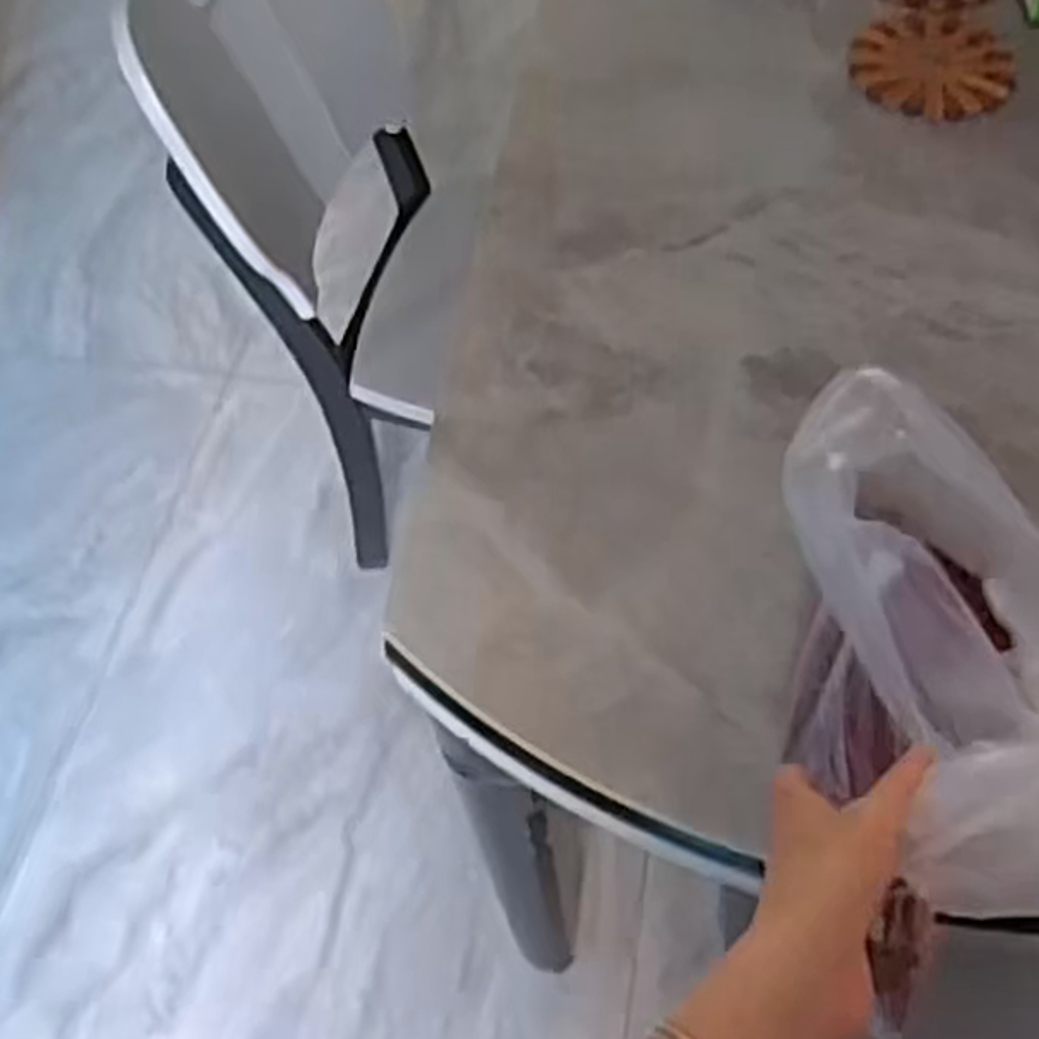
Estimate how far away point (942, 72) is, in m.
1.14
